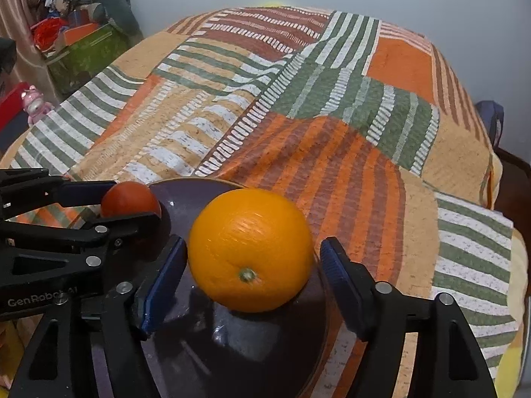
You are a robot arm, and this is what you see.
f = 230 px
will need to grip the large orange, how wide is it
5.6cm.

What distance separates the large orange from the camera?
8.8cm.

